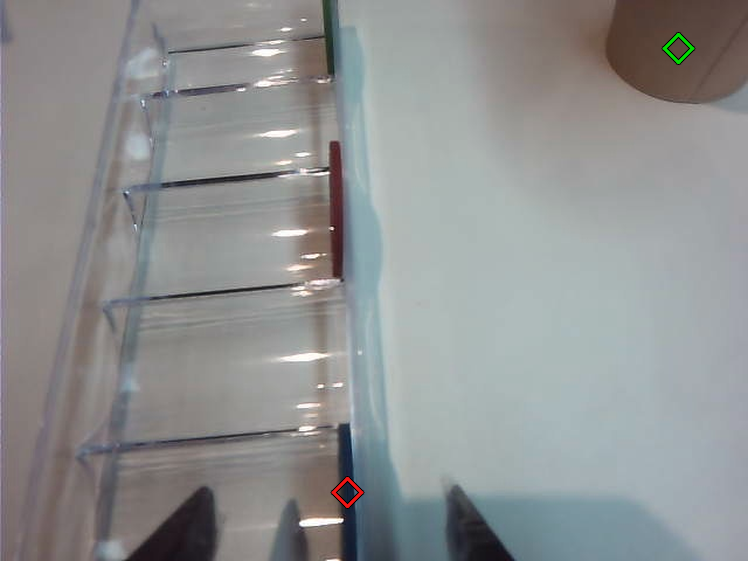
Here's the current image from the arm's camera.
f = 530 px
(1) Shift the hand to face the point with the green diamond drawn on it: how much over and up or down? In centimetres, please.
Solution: right: 10.6 centimetres and up: 5.4 centimetres
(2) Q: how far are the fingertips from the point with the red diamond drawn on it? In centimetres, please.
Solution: 4.7 centimetres
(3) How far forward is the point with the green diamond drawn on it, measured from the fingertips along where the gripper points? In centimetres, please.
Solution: 13.3 centimetres
